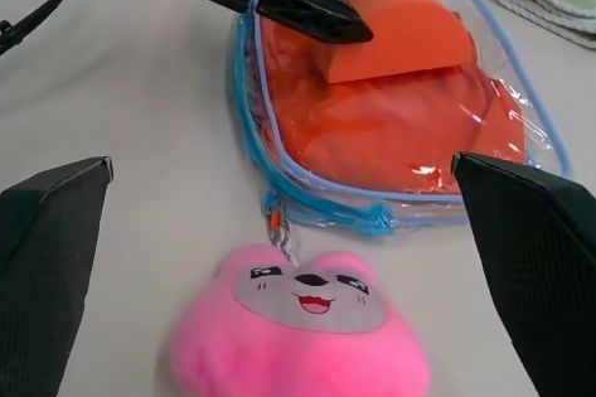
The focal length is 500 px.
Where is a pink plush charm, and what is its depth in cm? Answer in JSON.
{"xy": [303, 347], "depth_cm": 17.3}
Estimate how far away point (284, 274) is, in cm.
20.9
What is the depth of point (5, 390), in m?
0.059
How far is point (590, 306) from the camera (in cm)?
6.2
